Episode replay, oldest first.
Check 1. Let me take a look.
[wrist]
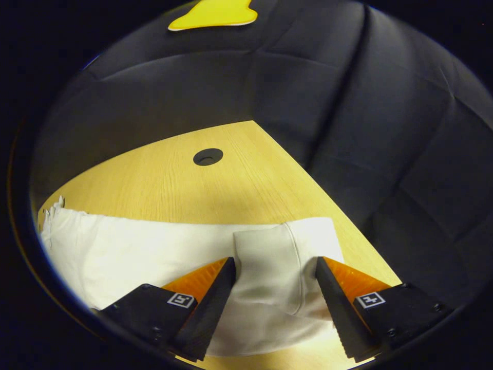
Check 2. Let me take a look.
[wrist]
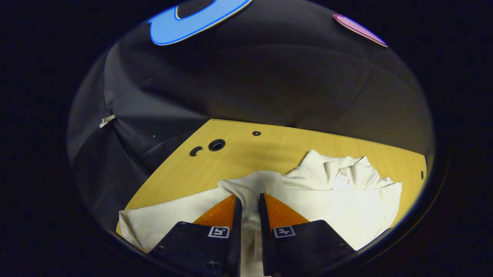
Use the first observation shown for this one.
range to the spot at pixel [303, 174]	22 cm
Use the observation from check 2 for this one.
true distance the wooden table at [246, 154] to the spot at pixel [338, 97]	26 cm
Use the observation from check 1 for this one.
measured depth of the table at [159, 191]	21 cm
